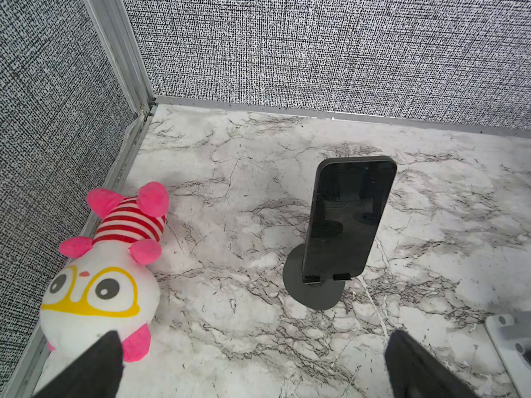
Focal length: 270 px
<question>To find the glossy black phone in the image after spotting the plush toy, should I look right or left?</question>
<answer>right</answer>
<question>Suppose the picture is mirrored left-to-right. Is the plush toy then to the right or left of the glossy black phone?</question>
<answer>right</answer>
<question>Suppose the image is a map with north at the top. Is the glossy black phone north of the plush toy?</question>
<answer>yes</answer>
